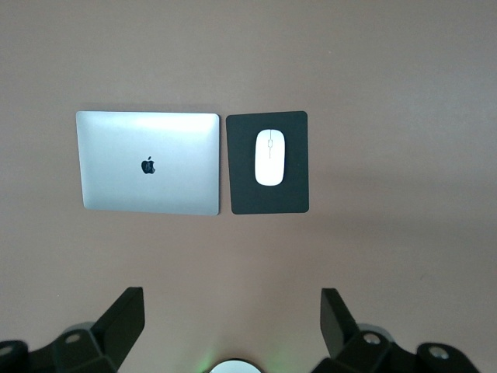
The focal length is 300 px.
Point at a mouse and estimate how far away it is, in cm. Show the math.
Location: (269, 143)
Edge pixels: (269, 129), (269, 186)
Apparent size = 186 - 129 = 57 px
Actual size ≈ 11.3 cm
Distance = focal length · actual size / apparent size = 300 · 11.3 / 57 = 59.5 cm
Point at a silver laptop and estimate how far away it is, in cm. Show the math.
Location: (147, 162)
Edge pixels: (80, 161), (219, 164)
Apparent size = √((219 - 80)² + (164 - 161)²) = 139 px
Actual size ≈ 30.4 cm
Distance = focal length · actual size / apparent size = 300 · 30.4 / 139 = 65.6 cm
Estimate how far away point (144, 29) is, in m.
0.59
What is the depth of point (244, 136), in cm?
61.2
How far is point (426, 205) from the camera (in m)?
0.61
